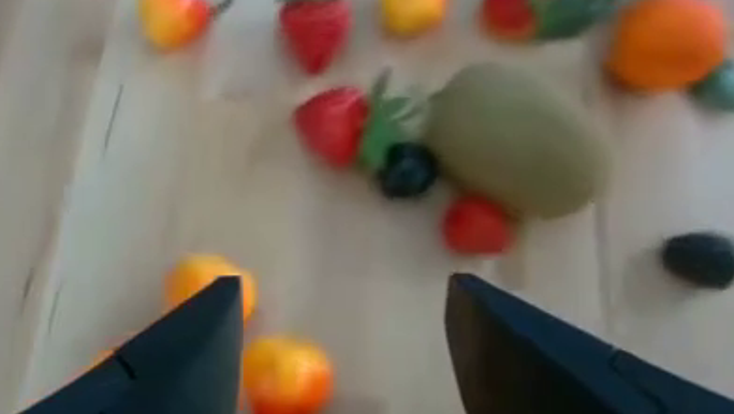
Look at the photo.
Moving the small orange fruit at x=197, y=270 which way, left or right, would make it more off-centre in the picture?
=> left
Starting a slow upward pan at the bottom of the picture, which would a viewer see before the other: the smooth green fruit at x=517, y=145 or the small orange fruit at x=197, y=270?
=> the small orange fruit
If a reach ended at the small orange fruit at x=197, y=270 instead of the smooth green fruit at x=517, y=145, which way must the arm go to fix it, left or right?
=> right
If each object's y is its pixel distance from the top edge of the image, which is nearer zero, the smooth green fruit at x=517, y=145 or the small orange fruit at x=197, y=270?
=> the smooth green fruit
